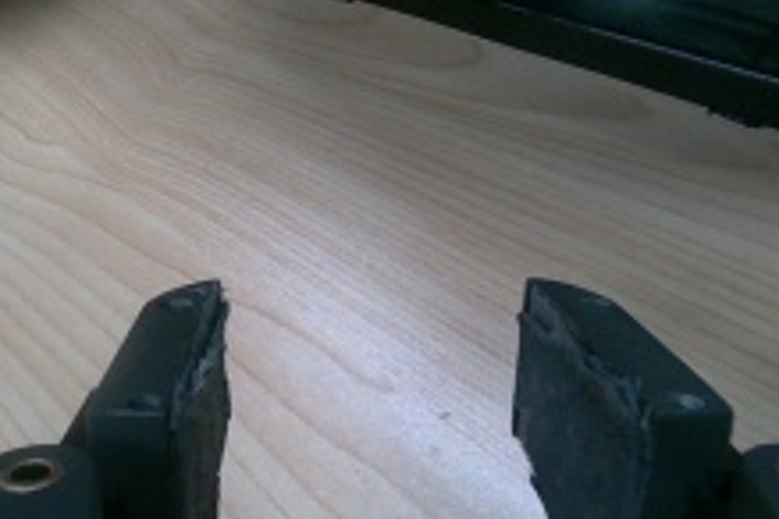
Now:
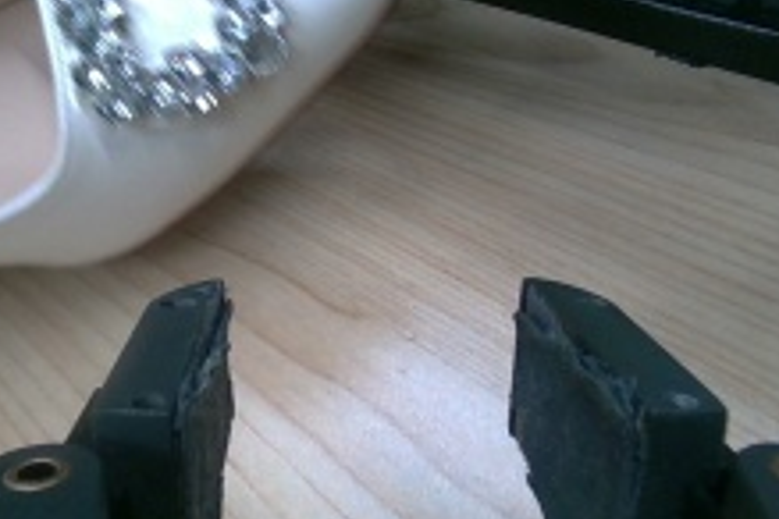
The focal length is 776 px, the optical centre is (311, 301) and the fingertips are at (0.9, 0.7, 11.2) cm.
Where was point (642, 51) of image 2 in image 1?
[693, 108]
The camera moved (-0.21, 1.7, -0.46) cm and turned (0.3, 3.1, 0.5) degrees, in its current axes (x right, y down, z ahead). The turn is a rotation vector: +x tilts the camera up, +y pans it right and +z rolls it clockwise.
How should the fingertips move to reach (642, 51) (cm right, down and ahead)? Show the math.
In image 1: (693, 108)
Lens distortion: small
Without the rotation = (693, 108) rotated by (-0.3, -3.1, -0.5) degrees = (640, 114)
Shift in y = 114 - 51 = 63 px
Pixels from centre = 114 - 301 = -187 px
Depth = (focal length * move down - pixels from centre * move ahead) / shift = (776 * 1.7 - (-187) * (-0.46)) / 63 = (1319.2 - 86.02) / 63 = 1233.18 / 63 = 19.6 cm
Right of the camera = (x - centre x) * depth / focal length = (642 - 311) * 19.6 / 776 = 8.4 cm
Down from the camera = (y - centre y) * depth / focal length = (51 - 301) * 19.6 / 776 = -6.3 cm
From the fingertips = (right, down, depth) - fingertips = (8.4, -6.3, 19.6) - (0.9, 0.7, 11.2) = (7.5, -7.0, 8.4) cm
Between the fingers? no
